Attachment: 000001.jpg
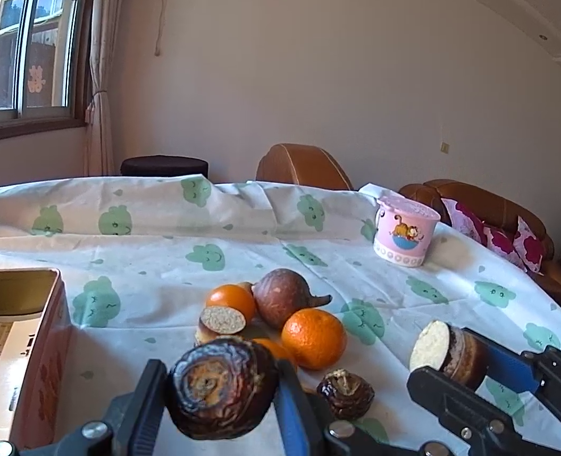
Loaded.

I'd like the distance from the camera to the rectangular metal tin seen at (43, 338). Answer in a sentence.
The camera's distance to the rectangular metal tin seen at (43, 338) comes out to 13.4 cm.

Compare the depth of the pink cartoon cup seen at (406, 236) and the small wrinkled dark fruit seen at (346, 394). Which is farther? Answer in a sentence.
Of the pink cartoon cup seen at (406, 236) and the small wrinkled dark fruit seen at (346, 394), the one farther from the camera is the pink cartoon cup.

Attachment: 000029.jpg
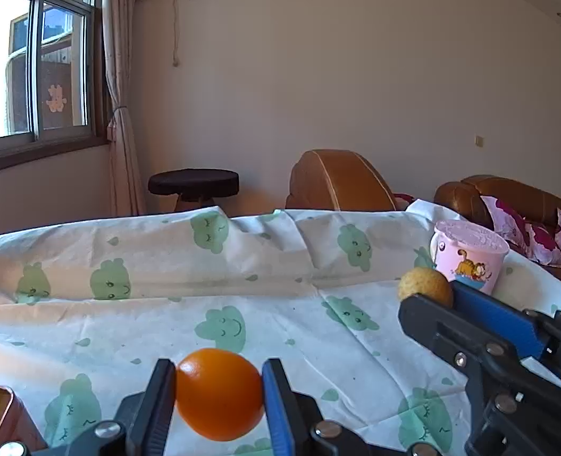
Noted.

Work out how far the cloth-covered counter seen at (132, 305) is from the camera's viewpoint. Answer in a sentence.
From the lens, the cloth-covered counter seen at (132, 305) is about 28.5 cm away.

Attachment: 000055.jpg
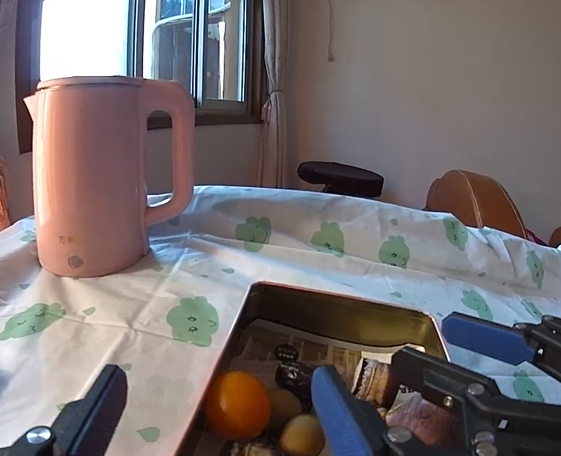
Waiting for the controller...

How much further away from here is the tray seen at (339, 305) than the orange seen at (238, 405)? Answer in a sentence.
Measured from the camera, the tray seen at (339, 305) sits behind the orange seen at (238, 405) by 10.0 cm.

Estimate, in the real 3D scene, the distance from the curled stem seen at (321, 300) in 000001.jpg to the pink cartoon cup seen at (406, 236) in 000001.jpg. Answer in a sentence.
Going straight from the curled stem seen at (321, 300) in 000001.jpg to the pink cartoon cup seen at (406, 236) in 000001.jpg covers 25.2 cm.

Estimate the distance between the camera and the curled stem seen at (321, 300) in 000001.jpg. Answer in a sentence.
The estimated depth of the curled stem seen at (321, 300) in 000001.jpg from the camera is 25.7 cm.

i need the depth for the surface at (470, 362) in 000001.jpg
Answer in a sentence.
Looking through the camera, the surface at (470, 362) in 000001.jpg is about 12.2 cm away.

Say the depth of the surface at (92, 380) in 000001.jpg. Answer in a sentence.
The surface at (92, 380) in 000001.jpg appears at a camera distance of 16.0 cm.

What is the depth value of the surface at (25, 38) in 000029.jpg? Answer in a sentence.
From the lens, the surface at (25, 38) in 000029.jpg is about 116.4 cm away.

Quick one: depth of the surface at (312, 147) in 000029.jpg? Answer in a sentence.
The distance between the lens and the surface at (312, 147) in 000029.jpg is 242.9 cm.

